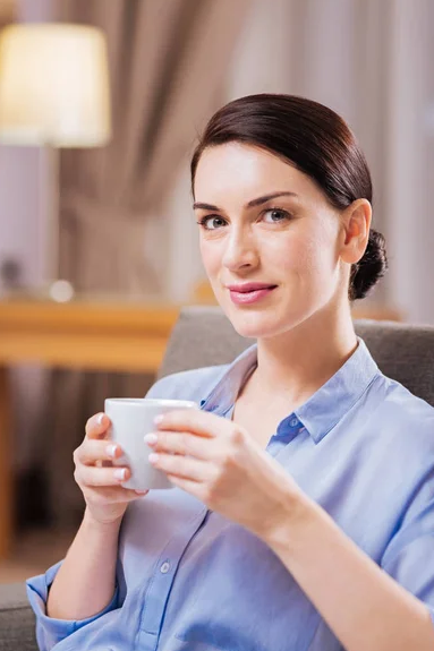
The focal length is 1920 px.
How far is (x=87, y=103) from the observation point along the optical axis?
19.8ft

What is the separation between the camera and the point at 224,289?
200 centimetres

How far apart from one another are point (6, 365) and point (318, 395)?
4599 mm

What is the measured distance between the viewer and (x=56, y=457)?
23.6ft

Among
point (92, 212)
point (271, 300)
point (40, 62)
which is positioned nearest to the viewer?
point (271, 300)

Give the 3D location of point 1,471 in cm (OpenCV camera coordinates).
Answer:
(-72, 49, 644)

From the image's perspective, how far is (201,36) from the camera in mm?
6791

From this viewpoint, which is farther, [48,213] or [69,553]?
[48,213]

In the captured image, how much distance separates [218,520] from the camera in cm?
205

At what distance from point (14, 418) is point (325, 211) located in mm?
5385

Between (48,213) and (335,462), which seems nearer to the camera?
(335,462)

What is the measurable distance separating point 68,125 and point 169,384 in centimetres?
366

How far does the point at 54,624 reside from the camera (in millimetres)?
2184

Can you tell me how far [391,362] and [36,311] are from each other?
3538mm

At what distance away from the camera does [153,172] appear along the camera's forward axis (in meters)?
6.96

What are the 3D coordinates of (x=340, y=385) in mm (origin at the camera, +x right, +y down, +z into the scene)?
(132, 64, 2050)

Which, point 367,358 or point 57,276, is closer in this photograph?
point 367,358

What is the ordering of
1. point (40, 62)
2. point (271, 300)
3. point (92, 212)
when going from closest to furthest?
point (271, 300)
point (40, 62)
point (92, 212)

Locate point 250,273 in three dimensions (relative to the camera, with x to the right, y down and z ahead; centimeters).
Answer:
(3, -5, 195)

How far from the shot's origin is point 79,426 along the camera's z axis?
709 centimetres

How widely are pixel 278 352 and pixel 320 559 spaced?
1.64 ft

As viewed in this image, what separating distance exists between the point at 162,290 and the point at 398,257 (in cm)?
111

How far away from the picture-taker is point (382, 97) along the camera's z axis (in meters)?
6.42
